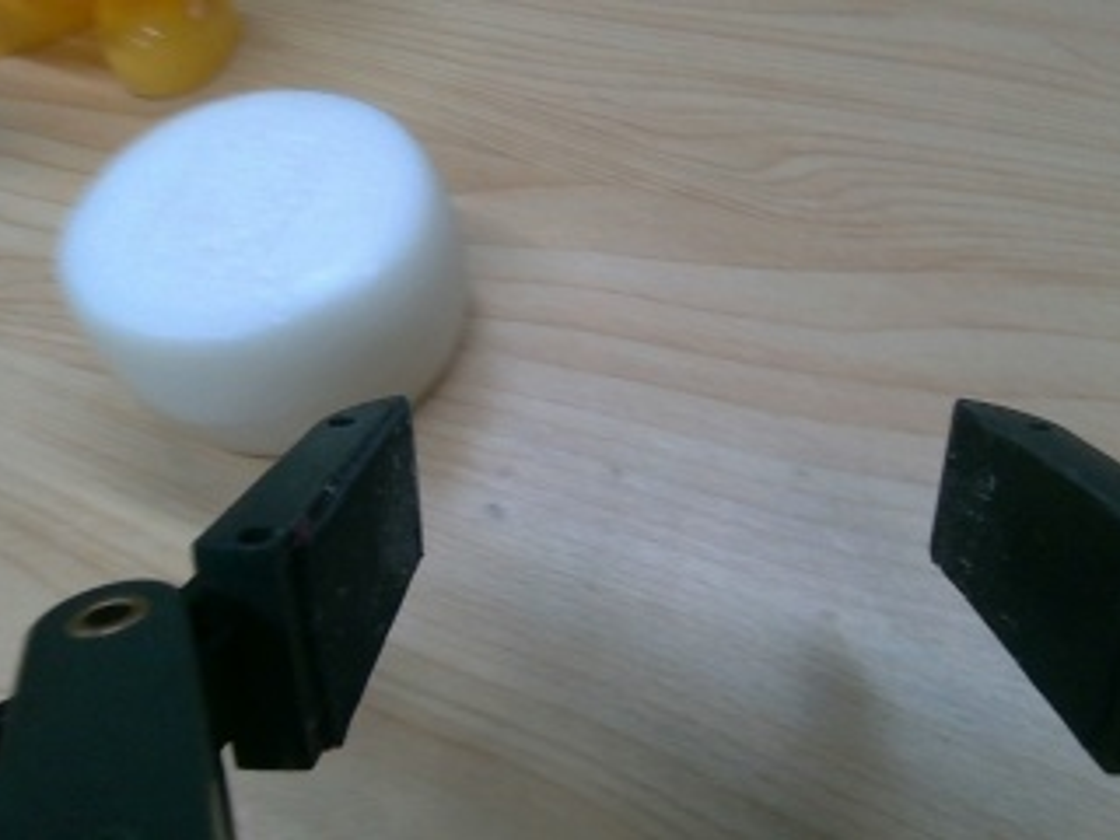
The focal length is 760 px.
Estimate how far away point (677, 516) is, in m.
0.134
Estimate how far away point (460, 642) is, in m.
0.123
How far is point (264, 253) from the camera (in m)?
0.120
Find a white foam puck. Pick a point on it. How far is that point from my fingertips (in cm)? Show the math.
Where the fingertips would meet: pixel (674, 464), depth ≈ 11.2 cm
White foam puck: pixel (260, 264), depth ≈ 11.9 cm
Ahead = object depth − fingertip depth = 11.9 − 11.2 = 0.7 cm
Right of the fingertips ≈ -6.4 cm
Down from the fingertips ≈ -3.1 cm
Distance = √(ahead² + right² + down²) = √(0.7² + (-6.4)² + (-3.1)²) = 7.1 cm
